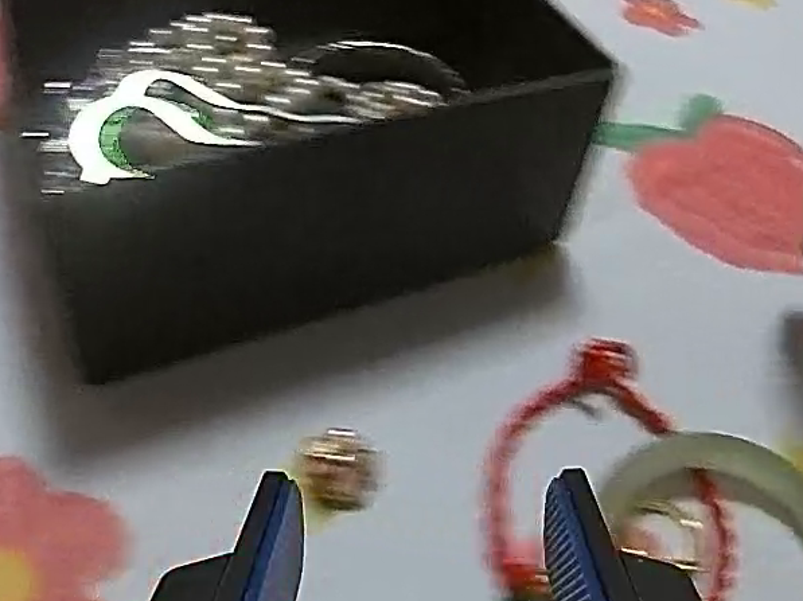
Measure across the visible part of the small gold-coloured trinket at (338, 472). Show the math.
Actual size ≈ 1.8 cm
Endpoints: (319, 435), (358, 510)
Size in pixels = √((358 − 319)² + (510 − 435)²) = 85 px
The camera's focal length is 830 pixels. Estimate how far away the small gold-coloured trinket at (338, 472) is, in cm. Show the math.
Distance from the camera = focal length × actual size / size in pixels = 830 × 1.8 / 85 = 17.6 cm
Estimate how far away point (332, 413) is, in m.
0.18
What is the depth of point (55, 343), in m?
0.18
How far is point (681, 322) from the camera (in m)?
0.21
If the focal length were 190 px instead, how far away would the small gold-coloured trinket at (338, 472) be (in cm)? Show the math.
Distance from the camera = focal length × actual size / size in pixels = 190 × 1.8 / 85 = 4.0 cm
